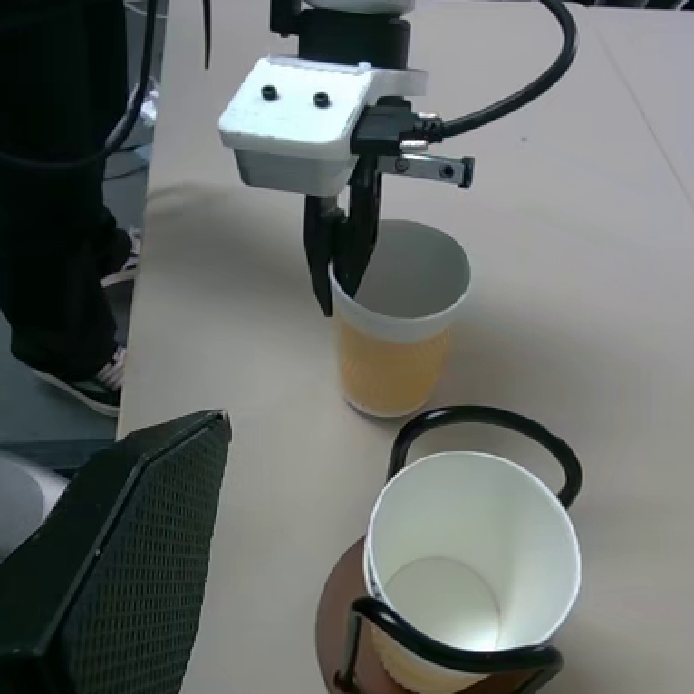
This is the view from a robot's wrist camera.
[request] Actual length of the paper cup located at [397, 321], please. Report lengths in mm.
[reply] 104
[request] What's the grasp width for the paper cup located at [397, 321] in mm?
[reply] 60
